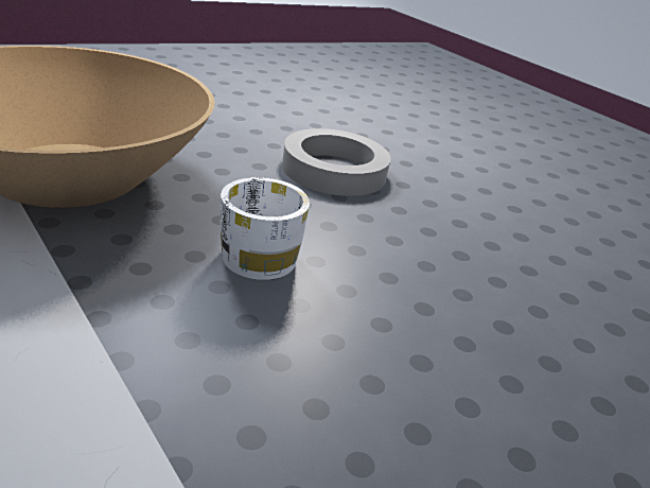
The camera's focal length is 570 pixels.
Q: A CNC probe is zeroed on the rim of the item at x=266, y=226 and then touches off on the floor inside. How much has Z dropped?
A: around 5.0 cm
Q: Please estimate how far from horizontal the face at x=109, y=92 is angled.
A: around 50°
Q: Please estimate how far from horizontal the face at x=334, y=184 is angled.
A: around 90°
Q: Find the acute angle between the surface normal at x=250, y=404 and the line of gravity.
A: around 0°
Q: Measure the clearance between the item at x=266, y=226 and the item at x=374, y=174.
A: around 10.2 cm
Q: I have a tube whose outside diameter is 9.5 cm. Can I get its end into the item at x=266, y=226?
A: no
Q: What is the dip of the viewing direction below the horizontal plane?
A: around 32°
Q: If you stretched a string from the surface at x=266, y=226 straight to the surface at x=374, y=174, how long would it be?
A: around 19.3 cm
